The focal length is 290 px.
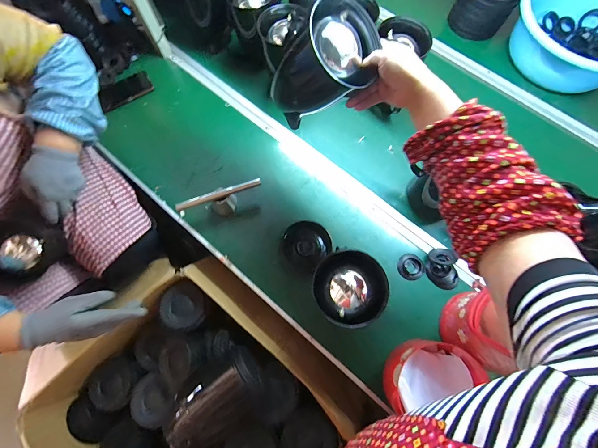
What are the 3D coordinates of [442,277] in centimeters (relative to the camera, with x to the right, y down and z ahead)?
(33.6, 12.7, 67.3)

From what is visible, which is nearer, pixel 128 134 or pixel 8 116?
pixel 8 116

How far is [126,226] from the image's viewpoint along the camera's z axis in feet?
2.139

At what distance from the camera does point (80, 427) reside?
69.6cm

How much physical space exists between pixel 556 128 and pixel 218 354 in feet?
3.692

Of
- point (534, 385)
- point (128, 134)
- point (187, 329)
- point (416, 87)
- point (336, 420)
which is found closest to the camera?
point (534, 385)

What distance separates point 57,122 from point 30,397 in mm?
593

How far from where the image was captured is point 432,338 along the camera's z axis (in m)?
0.656

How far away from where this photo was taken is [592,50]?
2.909ft

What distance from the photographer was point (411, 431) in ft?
0.889

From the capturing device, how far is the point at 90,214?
62.6 centimetres

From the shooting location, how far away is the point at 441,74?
3.204 ft

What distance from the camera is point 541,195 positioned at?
30.6cm

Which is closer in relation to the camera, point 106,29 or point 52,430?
point 52,430

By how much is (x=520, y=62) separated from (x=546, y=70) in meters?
0.084

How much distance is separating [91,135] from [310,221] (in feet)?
1.599

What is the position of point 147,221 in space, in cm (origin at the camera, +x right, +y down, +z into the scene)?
(-38.0, -0.6, 71.8)

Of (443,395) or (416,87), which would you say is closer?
(416,87)

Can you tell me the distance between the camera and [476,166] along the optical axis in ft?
1.137

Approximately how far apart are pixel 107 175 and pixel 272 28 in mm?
527

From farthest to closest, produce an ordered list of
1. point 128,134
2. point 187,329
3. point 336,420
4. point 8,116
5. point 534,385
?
1. point 128,134
2. point 187,329
3. point 336,420
4. point 8,116
5. point 534,385

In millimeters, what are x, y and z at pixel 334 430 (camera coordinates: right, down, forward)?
(78, 454, 630)

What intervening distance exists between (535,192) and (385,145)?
49.4cm
